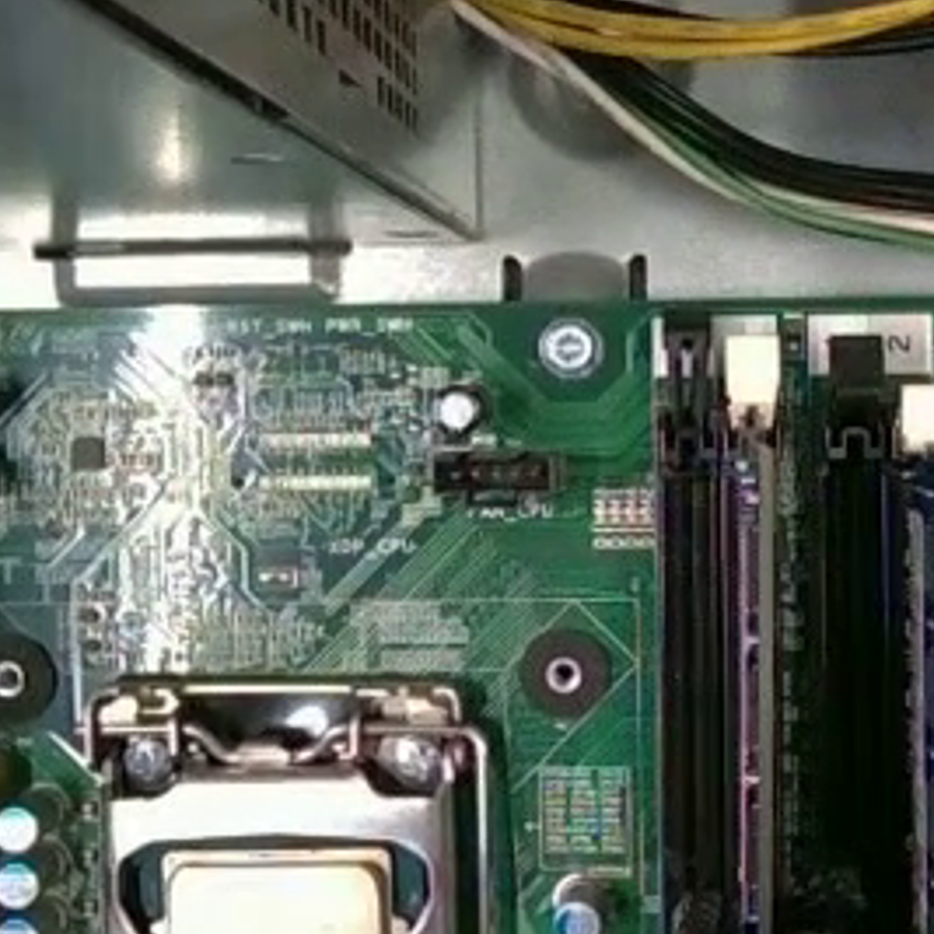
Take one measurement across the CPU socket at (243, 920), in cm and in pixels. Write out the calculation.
True size ≈ 5.0 cm
Opposite edges: (107, 929), (491, 906)
Size in the image = √((491 − 107)² + (929 − 906)²) = 385 px
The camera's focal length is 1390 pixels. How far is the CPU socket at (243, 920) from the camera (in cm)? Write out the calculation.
Distance = focal length × true size / size in the image = 1390 × 5.0 / 385 = 18.1 cm
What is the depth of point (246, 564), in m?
0.184
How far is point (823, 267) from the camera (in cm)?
18.9
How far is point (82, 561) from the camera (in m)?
0.185
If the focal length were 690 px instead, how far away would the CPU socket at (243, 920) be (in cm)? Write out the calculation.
Distance = focal length × true size / size in the image = 690 × 5.0 / 385 = 9.0 cm
